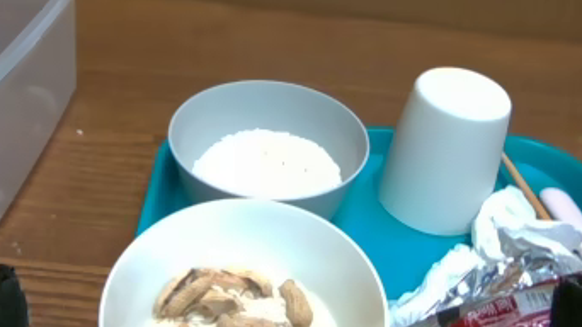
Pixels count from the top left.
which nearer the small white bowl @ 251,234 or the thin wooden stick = small white bowl
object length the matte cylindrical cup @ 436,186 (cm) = 10
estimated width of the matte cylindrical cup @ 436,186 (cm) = 6
